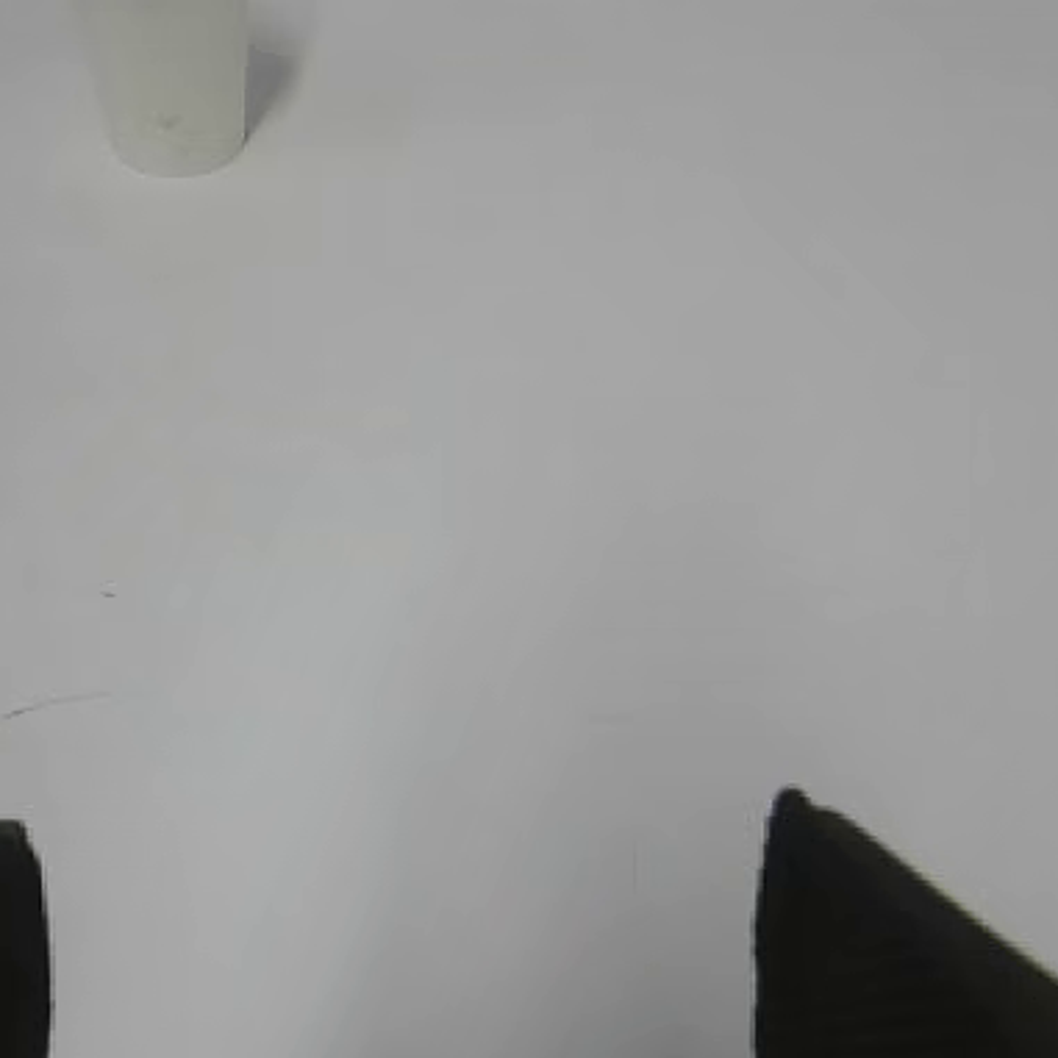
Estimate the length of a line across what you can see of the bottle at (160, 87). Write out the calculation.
Physical size ≈ 5.4 cm
Edge pixels: (98, 87), (245, 87)
Size in pixels = 245 - 98 = 147 px
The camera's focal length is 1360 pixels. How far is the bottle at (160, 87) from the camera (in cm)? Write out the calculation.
Distance = focal length · physical size / size in pixels = 1360 · 5.4 / 147 = 50.0 cm
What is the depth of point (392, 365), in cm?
47.2
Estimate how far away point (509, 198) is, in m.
0.527
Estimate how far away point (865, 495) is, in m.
0.444
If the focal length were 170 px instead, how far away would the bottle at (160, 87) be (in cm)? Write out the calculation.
Distance = focal length · physical size / size in pixels = 170 · 5.4 / 147 = 6.2 cm
